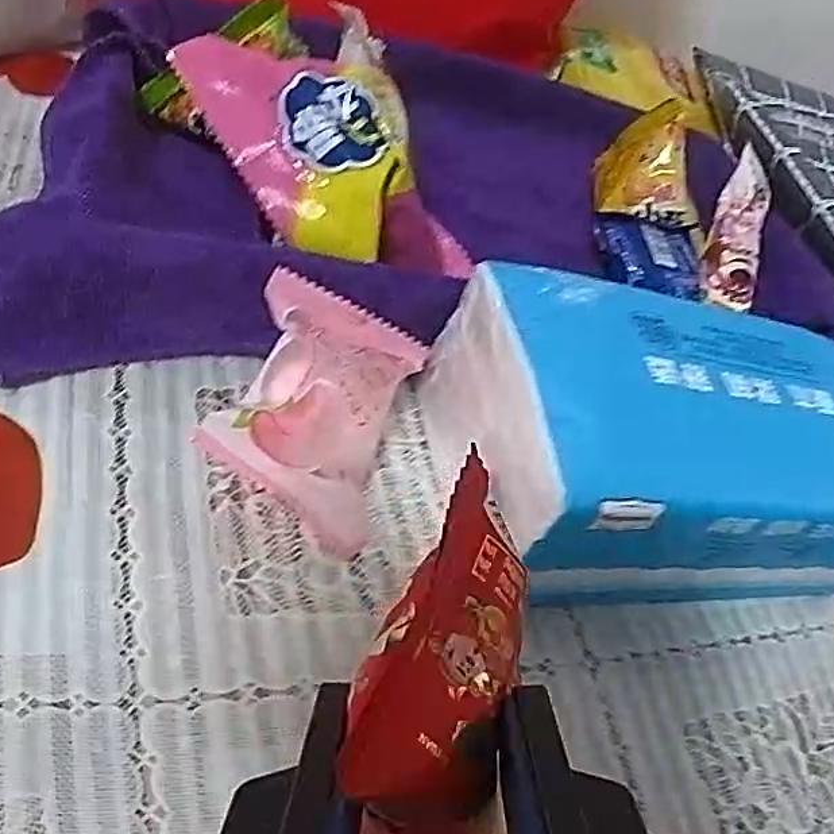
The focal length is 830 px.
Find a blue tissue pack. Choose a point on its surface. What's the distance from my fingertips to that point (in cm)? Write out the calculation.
Where the fingertips would meet: pixel (427, 715), depth ≈ 13.1 cm
Blue tissue pack: pixel (664, 447), depth ≈ 20.5 cm
Forward = object depth - fingertip depth = 20.5 - 13.1 = 7.4 cm
Right of the fingertips ≈ 6.0 cm
Down from the fingertips ≈ -4.8 cm
Distance = sqrt(forward^2 + right^2 + down^2) = sqrt(7.4^2 + 6.0^2 + (-4.8)^2) = 10.7 cm
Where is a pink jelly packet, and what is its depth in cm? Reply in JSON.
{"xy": [305, 435], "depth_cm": 21.2}
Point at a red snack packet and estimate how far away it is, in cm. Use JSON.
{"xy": [417, 757], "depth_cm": 9.9}
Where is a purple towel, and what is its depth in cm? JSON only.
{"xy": [141, 253], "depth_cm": 21.6}
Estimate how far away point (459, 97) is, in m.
0.393
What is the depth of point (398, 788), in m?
0.097
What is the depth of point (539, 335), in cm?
21.3
